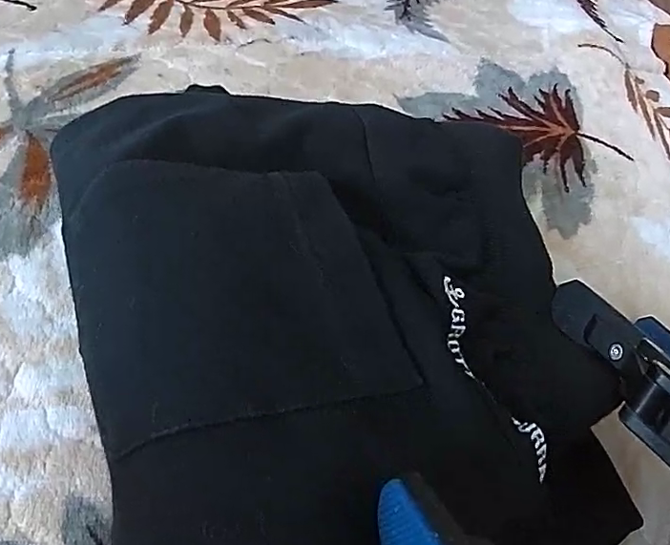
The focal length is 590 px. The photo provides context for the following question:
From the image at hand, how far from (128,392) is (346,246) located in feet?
0.23

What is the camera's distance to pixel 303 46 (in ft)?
1.08

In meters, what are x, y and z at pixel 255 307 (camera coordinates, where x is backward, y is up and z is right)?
(-0.144, -0.009, -0.020)

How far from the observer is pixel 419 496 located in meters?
0.11

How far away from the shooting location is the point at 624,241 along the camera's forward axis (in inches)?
11.53

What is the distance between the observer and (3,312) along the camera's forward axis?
7.15 inches

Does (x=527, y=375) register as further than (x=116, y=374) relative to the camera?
Yes

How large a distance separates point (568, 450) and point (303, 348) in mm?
104

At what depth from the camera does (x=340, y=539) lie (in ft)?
0.39

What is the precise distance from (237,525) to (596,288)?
0.22 m

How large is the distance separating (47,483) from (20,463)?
11 mm

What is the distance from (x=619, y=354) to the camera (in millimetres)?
180

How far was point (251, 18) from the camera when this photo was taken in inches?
13.25

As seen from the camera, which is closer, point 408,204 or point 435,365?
point 435,365

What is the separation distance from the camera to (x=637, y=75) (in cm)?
43.8

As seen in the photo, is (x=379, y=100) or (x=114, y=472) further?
(x=379, y=100)

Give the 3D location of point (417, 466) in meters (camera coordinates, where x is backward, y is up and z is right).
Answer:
(-0.134, -0.045, 0.021)
